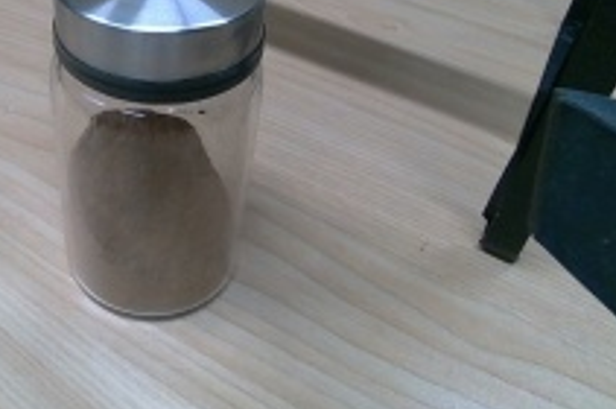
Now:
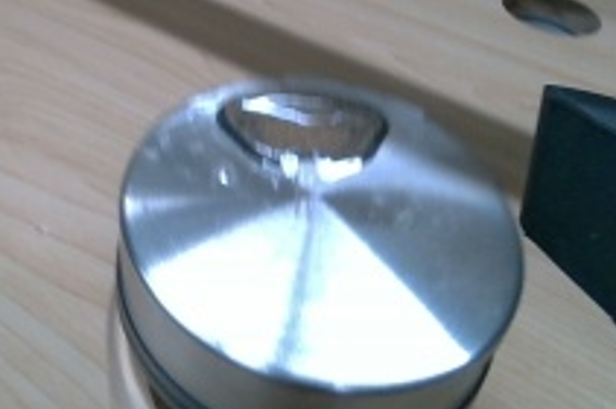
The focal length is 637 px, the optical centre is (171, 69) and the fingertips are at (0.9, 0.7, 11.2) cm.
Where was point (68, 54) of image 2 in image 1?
out of view
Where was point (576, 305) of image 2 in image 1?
[405, 145]
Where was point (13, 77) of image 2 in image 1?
out of view
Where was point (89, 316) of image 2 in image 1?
[44, 159]
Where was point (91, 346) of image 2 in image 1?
[47, 175]
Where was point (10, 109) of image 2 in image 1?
out of view
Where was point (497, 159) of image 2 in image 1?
[359, 59]
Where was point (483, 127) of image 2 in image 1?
[351, 39]
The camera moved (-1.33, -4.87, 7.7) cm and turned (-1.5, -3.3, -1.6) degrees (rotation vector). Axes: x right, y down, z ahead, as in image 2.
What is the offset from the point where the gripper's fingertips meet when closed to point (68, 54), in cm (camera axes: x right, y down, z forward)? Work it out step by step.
Same point in image 1: out of view, so can't triangulate
Estimated depth ≈ 31.3 cm
Right of the camera = (x - centre x) * depth / focal length = (68 - 171) * 31.3 / 637 = -5.1 cm
Down from the camera = (y - centre y) * depth / focal length = (54 - 69) * 31.3 / 637 = -0.7 cm
Offset = (right, down, depth) - fingertips = (-5.1, -0.7, 31.3) - (0.9, 0.7, 11.2) = (-6.0, -1.4, 20.1) cm
Would closing now pinch that exact spot? no
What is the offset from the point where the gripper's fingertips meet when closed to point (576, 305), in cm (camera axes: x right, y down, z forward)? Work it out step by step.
Same point in image 1: (405, 145)
Lens distortion: small
With the camera's turn undone = (405, 145) rotated by (1.5, 3.3, 1.6) degrees = (445, 137)
Shift in y = 137 - 305 = -168 px
Pixels from centre = 137 - 69 = 68 px
Depth = (focal length * move down - pixels from centre * move ahead) / shift = (637 * (-4.87) - 68 * 7.7) / (-168) = (-3102.19 - 523.6) / (-168) = -3625.79 / (-168) = 21.6 cm
Right of the camera = (x - centre x) * depth / focal length = (576 - 171) * 21.6 / 637 = 13.7 cm
Down from the camera = (y - centre y) * depth / focal length = (305 - 69) * 21.6 / 637 = 8.0 cm
Offset = (right, down, depth) - fingertips = (13.7, 8.0, 21.6) - (0.9, 0.7, 11.2) = (12.8, 7.3, 10.4) cm
Would closing now pinch that exact spot? no
